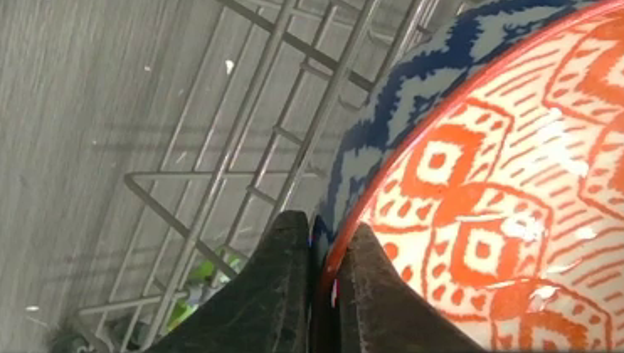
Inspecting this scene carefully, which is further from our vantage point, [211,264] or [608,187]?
[211,264]

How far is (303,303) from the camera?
95 millimetres

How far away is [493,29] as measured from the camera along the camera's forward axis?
0.378ft

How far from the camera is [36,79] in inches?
14.02

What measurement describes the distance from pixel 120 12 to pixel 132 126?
74 mm

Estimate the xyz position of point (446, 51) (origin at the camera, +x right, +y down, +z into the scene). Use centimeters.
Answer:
(2.2, -2.0, 11.6)

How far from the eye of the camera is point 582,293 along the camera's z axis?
0.185 m

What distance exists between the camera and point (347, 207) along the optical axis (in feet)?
0.372

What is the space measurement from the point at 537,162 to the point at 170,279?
36.9 cm

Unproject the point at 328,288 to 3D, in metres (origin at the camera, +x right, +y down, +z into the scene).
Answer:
(0.002, 0.015, 0.099)

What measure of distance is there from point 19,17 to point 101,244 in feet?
0.545

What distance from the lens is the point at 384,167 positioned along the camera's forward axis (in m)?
0.109

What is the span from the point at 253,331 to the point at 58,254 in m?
0.375

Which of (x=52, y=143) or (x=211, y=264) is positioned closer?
(x=52, y=143)

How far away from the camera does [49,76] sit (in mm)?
362

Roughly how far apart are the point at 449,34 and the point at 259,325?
0.060 meters

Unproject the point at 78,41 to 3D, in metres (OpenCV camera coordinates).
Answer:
(-0.116, -0.068, 0.363)

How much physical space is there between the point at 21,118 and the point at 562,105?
0.280 metres

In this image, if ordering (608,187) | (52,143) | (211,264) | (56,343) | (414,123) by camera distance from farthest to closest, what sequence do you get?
1. (211,264)
2. (56,343)
3. (52,143)
4. (608,187)
5. (414,123)

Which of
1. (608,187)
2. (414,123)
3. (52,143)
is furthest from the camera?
(52,143)

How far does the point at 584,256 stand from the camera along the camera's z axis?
185 millimetres

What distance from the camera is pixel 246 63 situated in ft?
1.520
